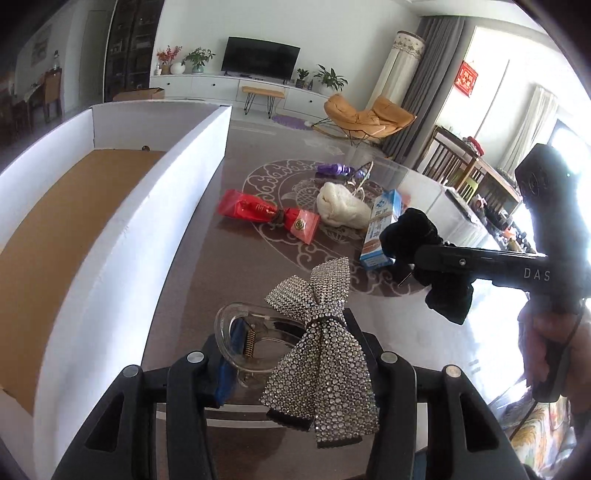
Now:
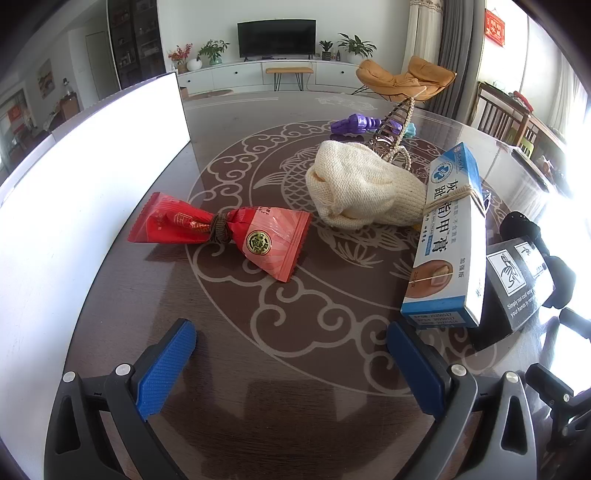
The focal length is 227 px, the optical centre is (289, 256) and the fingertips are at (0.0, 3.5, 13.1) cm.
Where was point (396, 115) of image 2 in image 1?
[364, 167]
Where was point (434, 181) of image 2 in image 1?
[376, 207]
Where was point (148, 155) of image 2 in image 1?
[213, 161]
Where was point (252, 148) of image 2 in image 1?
[272, 173]
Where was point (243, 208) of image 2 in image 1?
[292, 207]
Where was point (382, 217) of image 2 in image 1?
[349, 222]
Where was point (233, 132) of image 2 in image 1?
[254, 157]
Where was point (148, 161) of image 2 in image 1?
[212, 165]
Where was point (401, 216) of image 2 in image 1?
[358, 223]
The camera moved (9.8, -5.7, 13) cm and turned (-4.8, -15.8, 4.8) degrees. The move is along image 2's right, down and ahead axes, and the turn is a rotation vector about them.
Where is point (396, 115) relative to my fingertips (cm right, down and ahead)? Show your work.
Match in image 1: (364, 167)
Lens distortion: too large to triangulate
Depth by eye ≈ 15.2 cm
Right of the camera ≈ 9.3 cm
Down from the camera ≈ -12.3 cm
Offset = (right, down, depth) − fingertips = (9.3, -12.3, 15.2) − (0.0, 3.5, 13.1) = (9.3, -15.8, 2.1) cm
Between the fingers? no
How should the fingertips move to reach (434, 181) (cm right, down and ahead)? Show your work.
Match in image 1: (376, 207)
Lens distortion: too large to triangulate
Depth by eye ≈ 13.6 cm
Right of the camera ≈ 10.7 cm
Down from the camera ≈ -5.6 cm
Offset = (right, down, depth) − fingertips = (10.7, -5.6, 13.6) − (0.0, 3.5, 13.1) = (10.7, -9.1, 0.5) cm
Between the fingers? no
